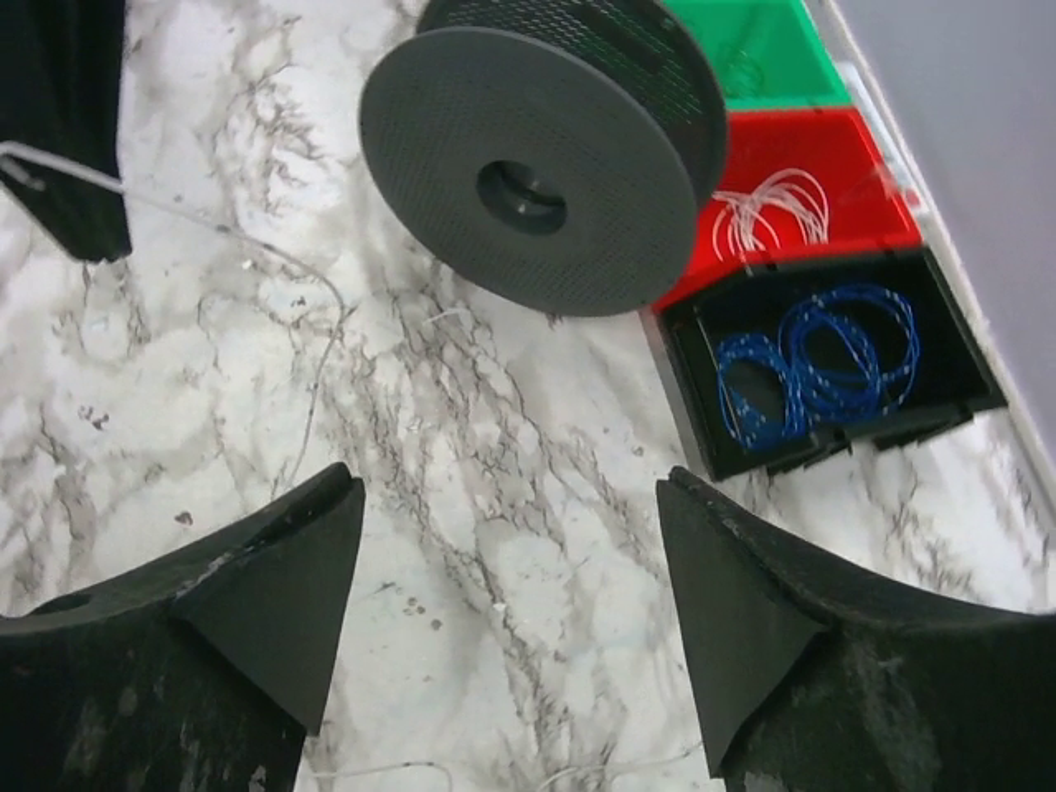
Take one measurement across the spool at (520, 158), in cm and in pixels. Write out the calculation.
Real span ≈ 20.6 cm
Endpoints: (365, 158), (725, 158)
Span in pixels = 725 - 365 = 360 px
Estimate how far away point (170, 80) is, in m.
0.48
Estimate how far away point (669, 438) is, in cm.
43.5
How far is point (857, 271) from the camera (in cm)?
42.6
